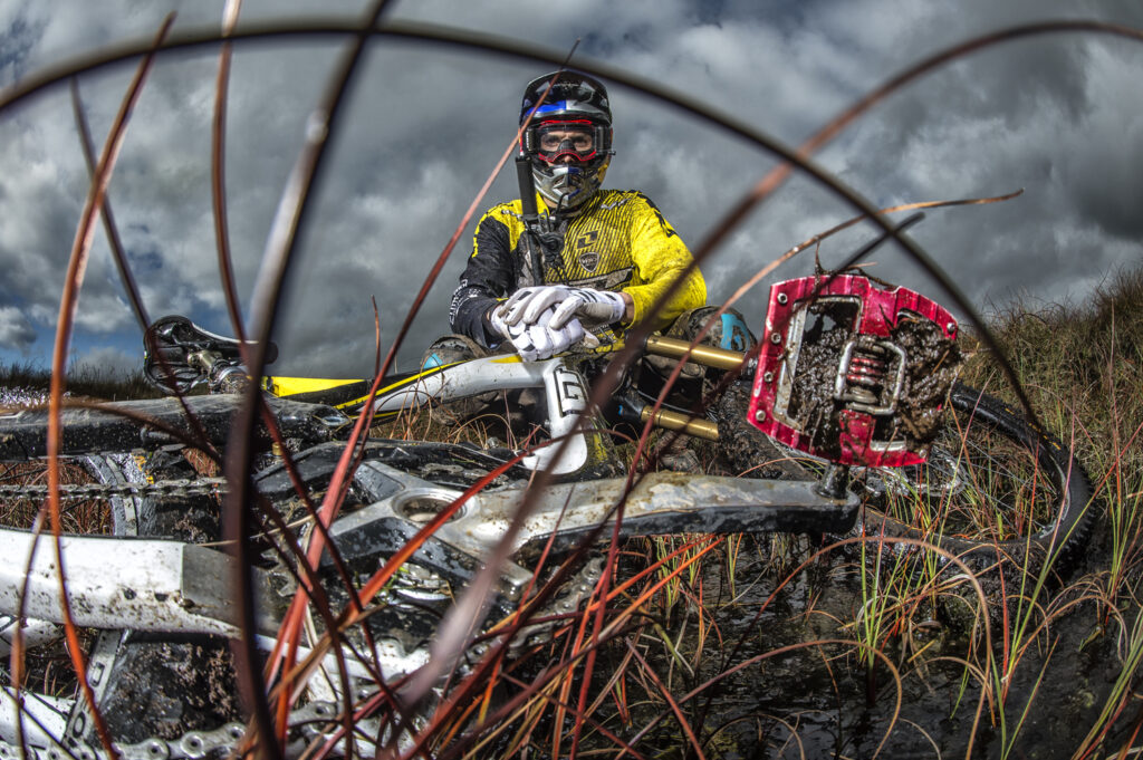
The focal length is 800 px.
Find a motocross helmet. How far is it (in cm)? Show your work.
Position in the image: (567, 137)
Opposite edges: (565, 71), (569, 210)
Size in pixels = sqrt((569 - 565)**2 + (210 - 71)**2) = 139 px
Actual size ~ 36.9 cm
Depth = focal length * actual size / size in pixels = 800 * 36.9 / 139 = 212.4 cm
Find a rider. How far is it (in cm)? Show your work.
Position in the image: (569, 240)
Opposite edges: (544, 357), (599, 83)
Size in pixels = sqrt((599 - 544)**2 + (357 - 83)**2) = 279 px
Actual size ~ 74.8 cm
Depth = focal length * actual size / size in pixels = 800 * 74.8 / 279 = 214.5 cm
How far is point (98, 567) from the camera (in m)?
0.811
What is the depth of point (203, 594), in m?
0.794
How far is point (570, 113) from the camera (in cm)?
207.1
